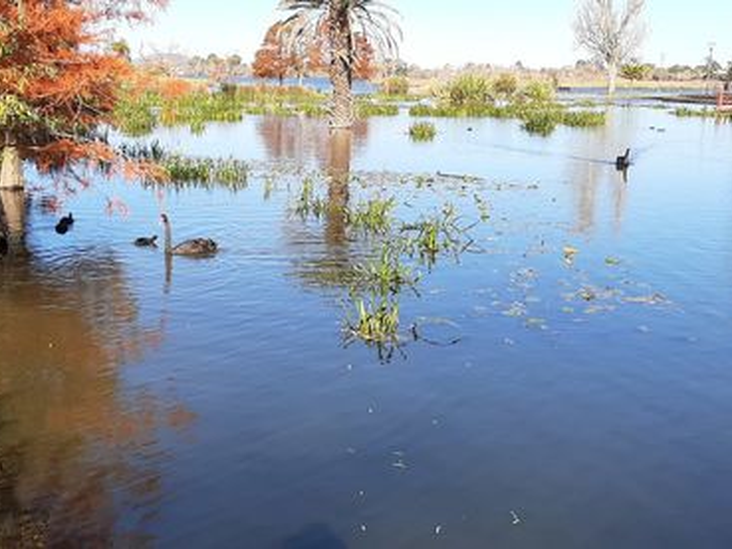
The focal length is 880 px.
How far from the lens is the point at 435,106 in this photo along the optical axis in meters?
69.7

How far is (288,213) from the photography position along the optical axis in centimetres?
2319

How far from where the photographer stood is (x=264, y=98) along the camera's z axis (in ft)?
227

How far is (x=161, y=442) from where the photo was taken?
9376 millimetres

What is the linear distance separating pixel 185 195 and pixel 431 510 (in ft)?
62.5

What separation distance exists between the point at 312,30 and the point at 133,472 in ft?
125

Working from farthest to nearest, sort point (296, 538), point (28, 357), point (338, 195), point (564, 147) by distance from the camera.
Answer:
1. point (564, 147)
2. point (338, 195)
3. point (28, 357)
4. point (296, 538)

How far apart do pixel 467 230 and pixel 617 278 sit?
4804 mm

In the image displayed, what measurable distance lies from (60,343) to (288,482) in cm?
554

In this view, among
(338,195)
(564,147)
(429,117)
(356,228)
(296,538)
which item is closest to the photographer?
(296,538)

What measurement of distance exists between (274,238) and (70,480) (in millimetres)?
11962

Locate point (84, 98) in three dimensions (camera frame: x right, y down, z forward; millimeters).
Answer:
(-5805, -3645, 17699)

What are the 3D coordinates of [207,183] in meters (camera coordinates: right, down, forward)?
(-5.02, -2.89, 27.47)

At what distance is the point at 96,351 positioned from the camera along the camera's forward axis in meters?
12.2

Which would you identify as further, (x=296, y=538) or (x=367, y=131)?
(x=367, y=131)

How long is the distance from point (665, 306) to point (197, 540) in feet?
33.7

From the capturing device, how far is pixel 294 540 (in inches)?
299

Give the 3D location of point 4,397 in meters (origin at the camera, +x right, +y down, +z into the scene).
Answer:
(-4.39, 1.50, 10.38)

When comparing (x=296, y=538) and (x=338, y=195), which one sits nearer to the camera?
(x=296, y=538)

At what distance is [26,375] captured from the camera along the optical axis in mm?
11164

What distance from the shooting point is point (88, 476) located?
27.8 ft

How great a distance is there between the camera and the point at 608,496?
28.3ft

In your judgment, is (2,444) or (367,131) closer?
(2,444)
